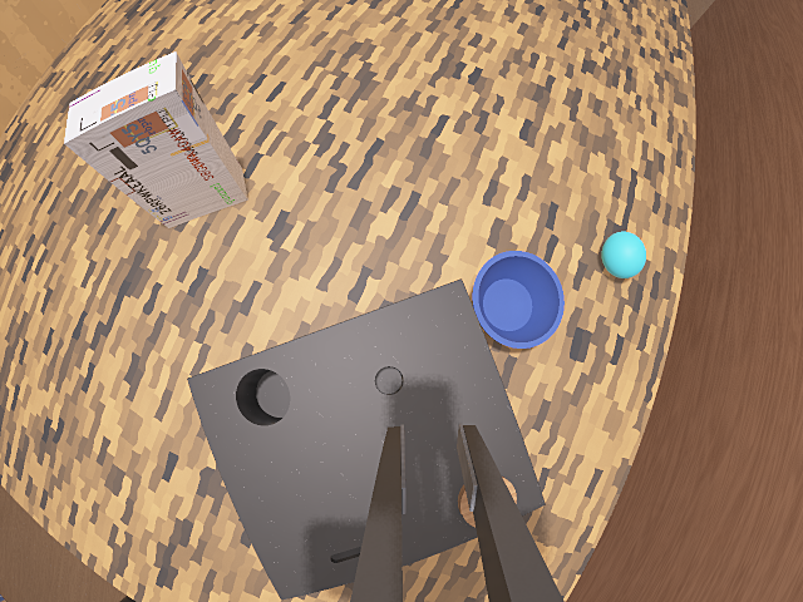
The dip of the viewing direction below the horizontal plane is 79°.
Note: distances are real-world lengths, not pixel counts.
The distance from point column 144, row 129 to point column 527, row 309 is 29.1 centimeters.
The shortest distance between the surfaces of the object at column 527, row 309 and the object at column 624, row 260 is 5.8 centimeters.
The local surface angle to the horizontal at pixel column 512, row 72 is 0°.
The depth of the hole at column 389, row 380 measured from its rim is 1.3 centimeters.
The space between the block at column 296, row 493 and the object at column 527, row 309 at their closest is 0.7 centimeters.
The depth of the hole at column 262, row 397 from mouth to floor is 4.5 centimeters.
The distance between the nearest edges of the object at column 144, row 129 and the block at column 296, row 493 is 12.9 centimeters.
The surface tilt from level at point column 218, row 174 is 90°.
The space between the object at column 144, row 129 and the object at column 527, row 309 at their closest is 18.9 centimeters.
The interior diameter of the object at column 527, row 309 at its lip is 6.3 centimeters.
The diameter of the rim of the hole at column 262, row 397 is 3.5 centimeters.
